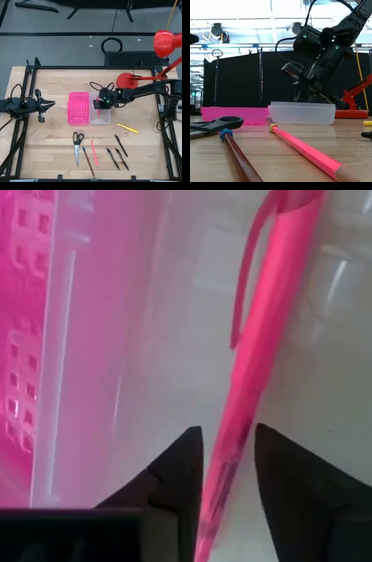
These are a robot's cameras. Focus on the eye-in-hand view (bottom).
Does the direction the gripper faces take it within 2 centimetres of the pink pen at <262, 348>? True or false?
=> false
